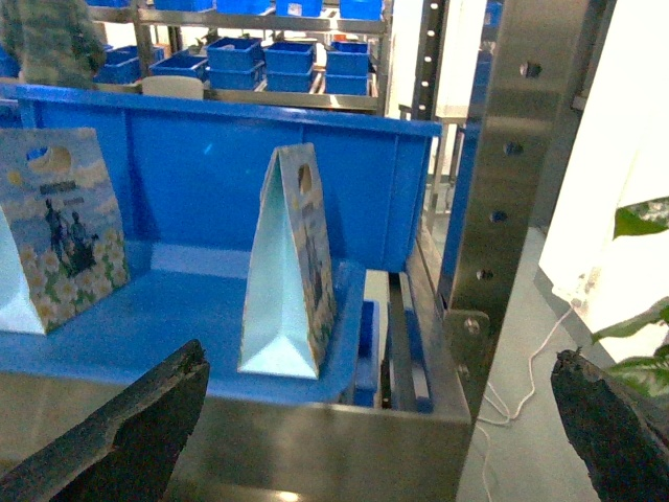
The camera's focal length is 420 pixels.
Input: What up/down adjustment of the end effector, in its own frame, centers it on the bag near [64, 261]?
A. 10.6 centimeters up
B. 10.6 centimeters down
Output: B.
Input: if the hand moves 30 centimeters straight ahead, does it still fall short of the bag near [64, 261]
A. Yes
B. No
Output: B.
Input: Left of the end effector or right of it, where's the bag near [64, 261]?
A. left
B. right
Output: A.
